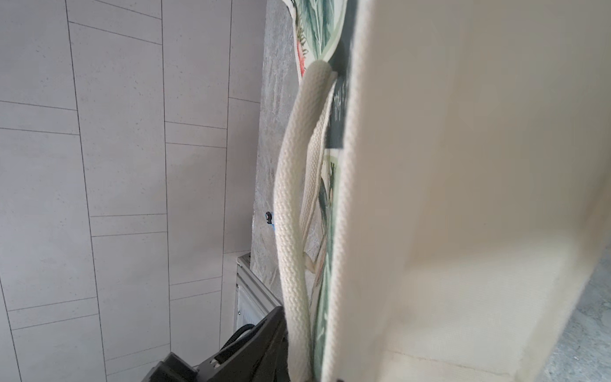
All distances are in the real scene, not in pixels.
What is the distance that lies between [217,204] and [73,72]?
0.33 m

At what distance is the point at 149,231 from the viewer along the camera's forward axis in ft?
2.12

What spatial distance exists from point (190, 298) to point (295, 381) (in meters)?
0.72

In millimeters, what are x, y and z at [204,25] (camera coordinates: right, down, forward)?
(-200, -303, 638)

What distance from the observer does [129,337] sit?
66.3 centimetres

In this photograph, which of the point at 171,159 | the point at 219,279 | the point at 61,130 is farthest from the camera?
the point at 219,279

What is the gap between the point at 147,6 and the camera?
58.5 centimetres

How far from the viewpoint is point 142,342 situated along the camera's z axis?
67.9 centimetres

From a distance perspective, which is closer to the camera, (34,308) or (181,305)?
(34,308)

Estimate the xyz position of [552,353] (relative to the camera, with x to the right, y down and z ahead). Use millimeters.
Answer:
(197, 120, 212)

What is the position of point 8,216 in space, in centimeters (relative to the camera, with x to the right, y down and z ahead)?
(-50.3, 4.4, 52.8)

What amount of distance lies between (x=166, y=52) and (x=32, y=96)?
0.22 meters

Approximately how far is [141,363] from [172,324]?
105 mm

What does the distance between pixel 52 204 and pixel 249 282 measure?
1.301 feet

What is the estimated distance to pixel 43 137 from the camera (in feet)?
1.76

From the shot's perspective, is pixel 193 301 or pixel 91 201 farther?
pixel 193 301

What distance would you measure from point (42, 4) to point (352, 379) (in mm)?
679

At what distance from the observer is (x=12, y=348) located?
21.92 inches

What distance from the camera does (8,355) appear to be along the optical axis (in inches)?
21.86

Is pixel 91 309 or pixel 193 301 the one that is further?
pixel 193 301

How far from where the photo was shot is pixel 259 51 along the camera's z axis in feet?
2.29

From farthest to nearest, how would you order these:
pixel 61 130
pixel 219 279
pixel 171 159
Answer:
pixel 219 279 → pixel 171 159 → pixel 61 130

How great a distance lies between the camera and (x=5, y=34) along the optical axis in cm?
49.8
